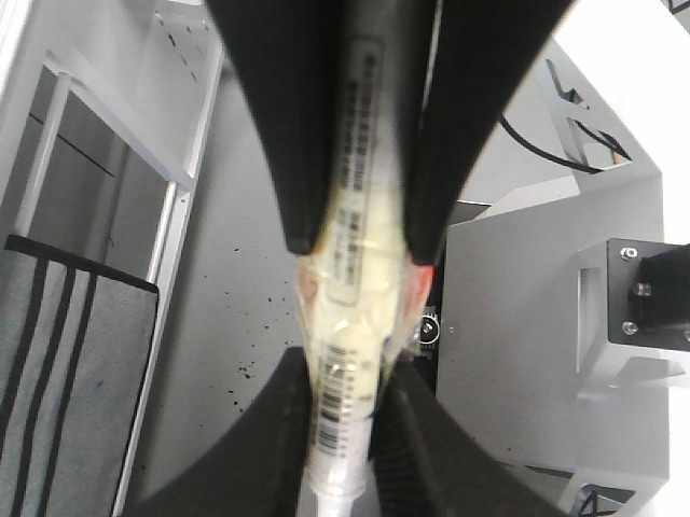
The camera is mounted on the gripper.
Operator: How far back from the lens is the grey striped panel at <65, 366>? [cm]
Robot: 47.0 centimeters.
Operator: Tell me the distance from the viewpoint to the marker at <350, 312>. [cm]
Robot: Roughly 9.2 centimeters.
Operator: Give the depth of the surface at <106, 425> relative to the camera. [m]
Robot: Approximately 0.572 meters.
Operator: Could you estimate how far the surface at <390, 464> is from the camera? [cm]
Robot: About 9.2 centimeters from the camera.
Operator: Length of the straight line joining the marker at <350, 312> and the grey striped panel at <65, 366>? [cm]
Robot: Roughly 46.1 centimeters in a straight line.
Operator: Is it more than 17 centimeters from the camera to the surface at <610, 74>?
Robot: yes
